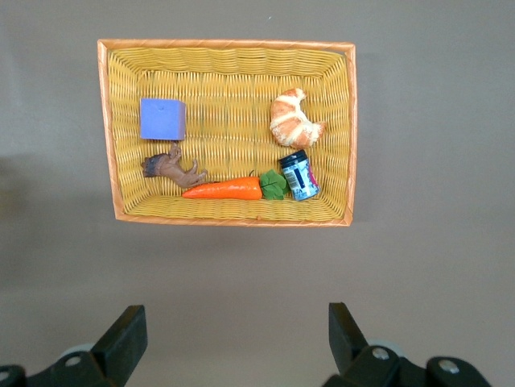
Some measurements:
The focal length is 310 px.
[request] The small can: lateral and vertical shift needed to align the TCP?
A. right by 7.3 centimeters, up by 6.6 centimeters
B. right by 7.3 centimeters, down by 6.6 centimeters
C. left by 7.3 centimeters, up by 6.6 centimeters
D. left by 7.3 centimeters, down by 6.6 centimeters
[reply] A
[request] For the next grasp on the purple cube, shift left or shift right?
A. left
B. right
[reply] A
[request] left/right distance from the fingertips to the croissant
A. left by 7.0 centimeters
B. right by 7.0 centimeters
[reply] B
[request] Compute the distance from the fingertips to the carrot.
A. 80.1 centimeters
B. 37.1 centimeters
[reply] B
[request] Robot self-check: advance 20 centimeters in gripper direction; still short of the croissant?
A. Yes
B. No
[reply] A
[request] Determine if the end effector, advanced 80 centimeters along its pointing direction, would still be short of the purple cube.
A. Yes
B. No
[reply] B
